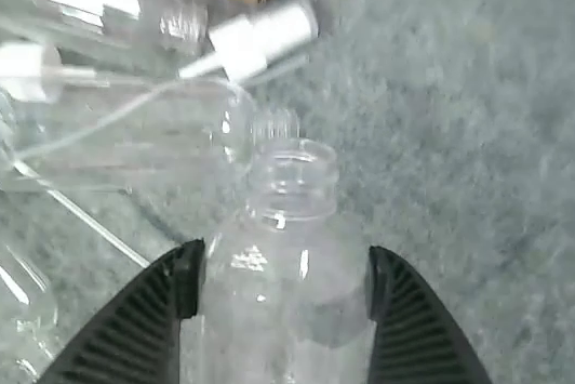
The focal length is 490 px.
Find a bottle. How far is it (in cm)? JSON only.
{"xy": [105, 132], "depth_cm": 20.7}
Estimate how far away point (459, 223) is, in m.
0.21
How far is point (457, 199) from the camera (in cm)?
21.4
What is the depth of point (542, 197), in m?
0.21
